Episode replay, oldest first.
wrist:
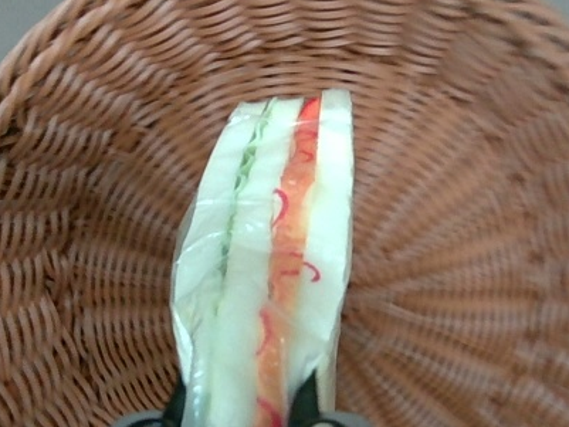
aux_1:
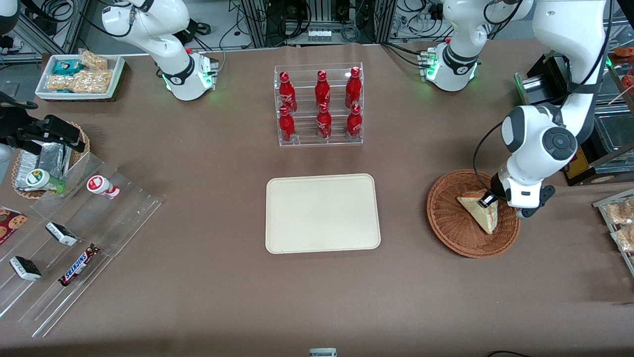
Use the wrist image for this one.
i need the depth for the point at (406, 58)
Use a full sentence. From where the picture was taken, the point at (406, 58) is about 238mm away.
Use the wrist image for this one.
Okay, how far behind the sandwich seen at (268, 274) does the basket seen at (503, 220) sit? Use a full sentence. Along the optical axis, the basket seen at (503, 220) lies beyond the sandwich seen at (268, 274) by 105mm.
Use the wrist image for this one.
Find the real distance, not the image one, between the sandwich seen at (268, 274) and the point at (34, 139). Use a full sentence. The distance separating the sandwich seen at (268, 274) and the point at (34, 139) is roughly 128mm.
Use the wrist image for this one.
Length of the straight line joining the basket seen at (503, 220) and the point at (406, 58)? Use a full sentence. As the crow flies, the basket seen at (503, 220) to the point at (406, 58) is 86mm.
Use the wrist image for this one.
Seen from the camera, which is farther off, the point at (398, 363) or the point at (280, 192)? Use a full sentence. Measured from the camera, the farther of the point at (398, 363) and the point at (280, 192) is the point at (398, 363).
